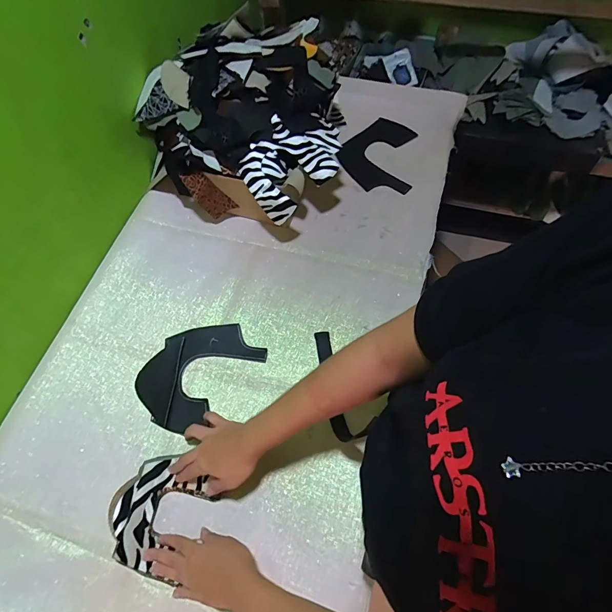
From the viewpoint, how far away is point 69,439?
22.59 inches

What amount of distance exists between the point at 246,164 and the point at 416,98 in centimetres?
45.1

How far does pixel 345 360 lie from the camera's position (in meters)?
0.40

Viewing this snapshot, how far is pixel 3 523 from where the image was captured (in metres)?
0.53

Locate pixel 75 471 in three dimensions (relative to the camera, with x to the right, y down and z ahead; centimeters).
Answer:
(-35.0, 25.1, 55.7)

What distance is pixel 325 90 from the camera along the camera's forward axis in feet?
2.14

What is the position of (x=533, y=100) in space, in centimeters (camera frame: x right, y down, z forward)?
(57.6, -52.0, 92.8)

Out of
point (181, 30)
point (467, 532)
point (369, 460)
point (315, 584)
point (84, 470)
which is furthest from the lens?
point (181, 30)

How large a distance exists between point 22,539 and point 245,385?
1.209ft

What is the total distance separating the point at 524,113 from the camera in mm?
928

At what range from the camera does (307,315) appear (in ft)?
2.13

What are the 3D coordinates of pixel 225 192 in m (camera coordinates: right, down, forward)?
(-0.149, -0.209, 0.679)

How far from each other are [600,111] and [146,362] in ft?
3.87

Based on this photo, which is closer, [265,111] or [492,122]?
[265,111]

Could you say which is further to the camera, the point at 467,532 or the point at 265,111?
the point at 265,111

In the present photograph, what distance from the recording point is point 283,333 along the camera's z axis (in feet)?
2.07

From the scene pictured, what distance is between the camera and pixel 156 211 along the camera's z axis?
743 millimetres

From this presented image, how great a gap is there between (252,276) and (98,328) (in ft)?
0.94

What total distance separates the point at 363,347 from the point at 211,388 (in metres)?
0.31

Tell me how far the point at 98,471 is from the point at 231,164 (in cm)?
53.2

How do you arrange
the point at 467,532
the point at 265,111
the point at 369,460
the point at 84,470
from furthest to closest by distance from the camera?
the point at 265,111
the point at 84,470
the point at 369,460
the point at 467,532

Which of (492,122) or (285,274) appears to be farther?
(492,122)

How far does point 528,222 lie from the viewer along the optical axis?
1328mm
